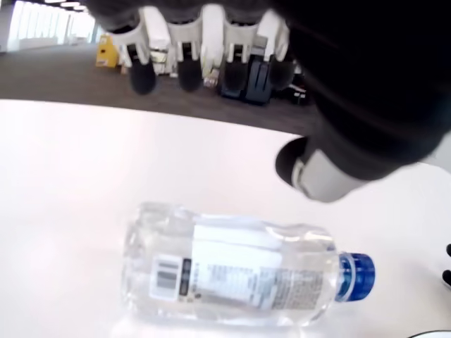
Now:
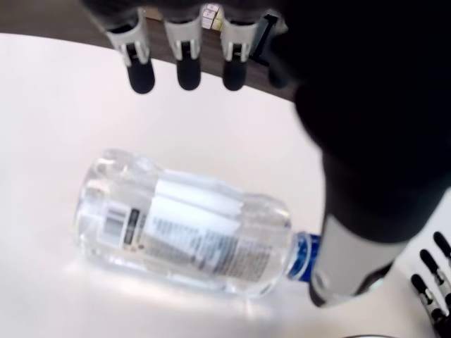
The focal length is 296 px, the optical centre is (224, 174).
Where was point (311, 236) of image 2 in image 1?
[352, 256]
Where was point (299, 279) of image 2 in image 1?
[347, 299]
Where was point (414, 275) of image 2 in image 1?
[444, 272]
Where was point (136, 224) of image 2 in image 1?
[190, 273]
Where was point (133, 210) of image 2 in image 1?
[185, 259]
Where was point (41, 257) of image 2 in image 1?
[84, 320]
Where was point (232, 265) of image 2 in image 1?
[289, 297]
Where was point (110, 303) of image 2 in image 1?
out of view
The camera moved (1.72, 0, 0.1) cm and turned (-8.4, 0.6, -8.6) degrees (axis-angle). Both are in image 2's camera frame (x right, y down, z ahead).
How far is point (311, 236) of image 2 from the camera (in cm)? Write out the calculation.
Same point in image 1: (352, 256)
Lens distortion: too large to triangulate
Depth ≈ 16.4 cm
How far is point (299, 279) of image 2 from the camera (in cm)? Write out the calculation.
Same point in image 1: (347, 299)
Lens distortion: too large to triangulate
Depth ≈ 15.9 cm
